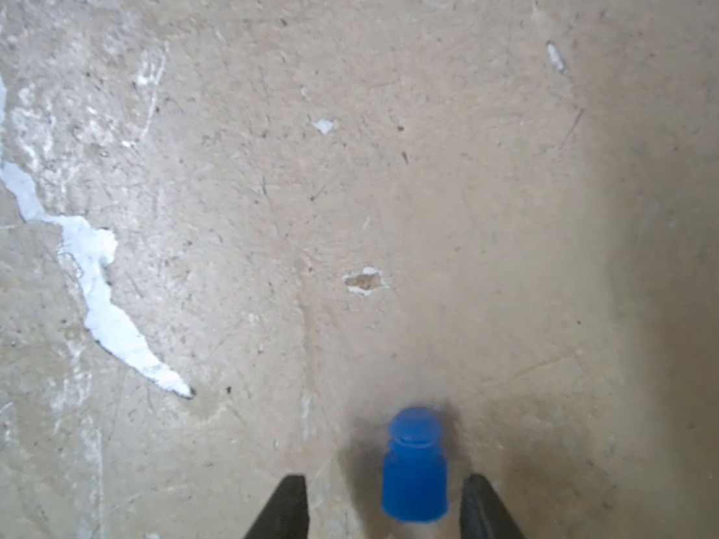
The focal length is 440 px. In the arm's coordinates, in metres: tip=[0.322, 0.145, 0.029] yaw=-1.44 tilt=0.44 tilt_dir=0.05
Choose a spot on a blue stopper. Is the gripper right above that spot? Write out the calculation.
Blue stopper: pixel (416, 473)
Where the gripper would land: (383, 482)
Gap right in the image ≈ 0.008 m
Gap up in the image ≈ 0.003 m
Image right, in the arm's axes = (cos(yaw), sin(yaw)) = (cos(-1.44), sin(-1.44)) = (0.130, -0.991)
Image up, in the arm's axes = (-sin(yaw), cos(yaw)) = (0.991, 0.130)
Move = gap right × image right + gap up × image up = 0.008 × (0.130, -0.991) + 0.003 × (0.991, 0.130) = (0.004, -0.008) m
Goal = tip + move = (0.322, 0.145) + (0.004, -0.008) = (0.326, 0.137) m
Length of the move = √(0.004² + (-0.008)²) = 0.009 m
Lined up (within 0.02 m)? 0.009 < 0.02, so yes
